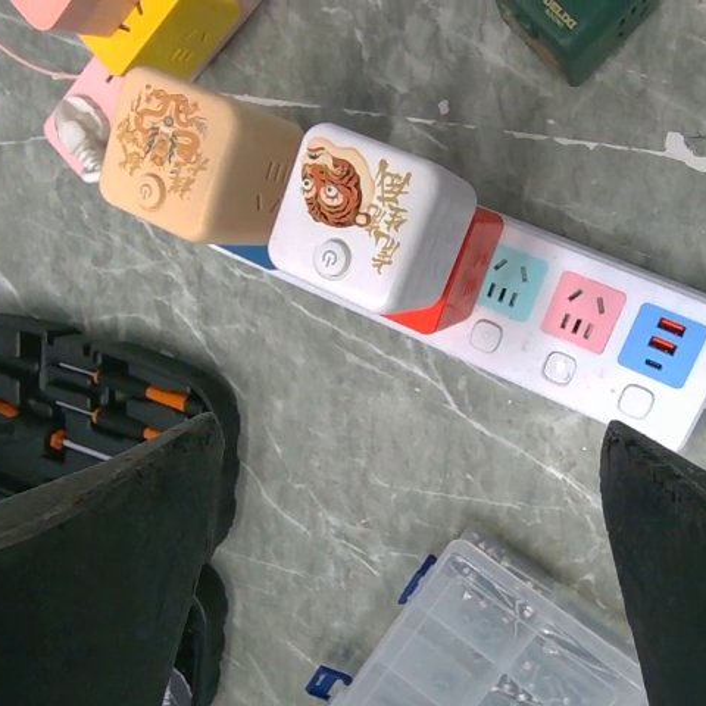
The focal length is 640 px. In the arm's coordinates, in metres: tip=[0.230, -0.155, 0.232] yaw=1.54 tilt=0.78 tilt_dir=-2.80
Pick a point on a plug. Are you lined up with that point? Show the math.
Plug: at (375, 216)
Where the gripper would land, going straight down: (551, 331)
Error right in the image ~ -0.044 m
Error up in the image ~ 0.053 m
Image right, in the arm's axes = (cos(yaw), sin(yaw)) = (cos(1.54), sin(1.54)) = (0.031, 1.000)
Image up, in the arm's axes = (-sin(yaw), cos(yaw)) = (-1.000, 0.031)
Move = error right * image right + error up * image up = -0.044 * (0.031, 1.000) + 0.053 * (-1.000, 0.031) = (-0.054, -0.042) m
Target = tip + move = (0.230, -0.155) + (-0.054, -0.042) = (0.176, -0.197) m
Distance to move = sqrt((-0.054)**2 + (-0.042)**2) = 0.068 m
Lined up (within 0.02 m)? 0.068 >= 0.02, so no
